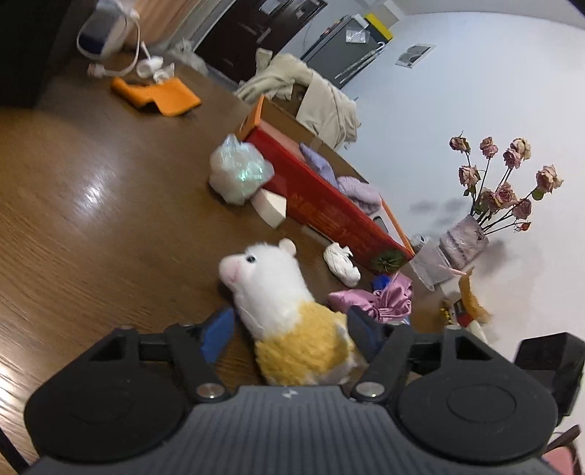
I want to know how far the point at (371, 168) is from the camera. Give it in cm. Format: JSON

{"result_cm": 157.2}

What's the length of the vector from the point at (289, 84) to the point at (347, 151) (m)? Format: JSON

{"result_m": 0.992}

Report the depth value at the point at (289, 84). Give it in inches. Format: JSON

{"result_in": 40.0}

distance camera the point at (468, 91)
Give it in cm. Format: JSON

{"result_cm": 112.2}

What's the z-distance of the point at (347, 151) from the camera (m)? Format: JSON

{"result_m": 1.915}

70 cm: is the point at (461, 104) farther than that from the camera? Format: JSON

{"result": true}

